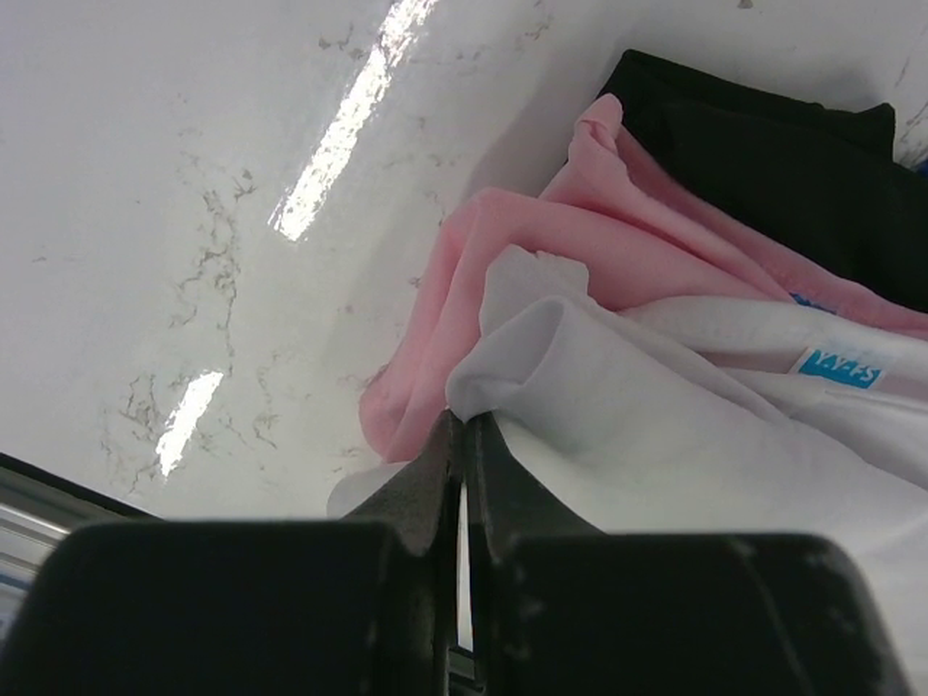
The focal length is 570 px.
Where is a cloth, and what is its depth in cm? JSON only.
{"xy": [848, 209], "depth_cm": 16.3}
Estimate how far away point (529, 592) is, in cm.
3.2
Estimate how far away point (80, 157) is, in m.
0.193
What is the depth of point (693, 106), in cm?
15.6
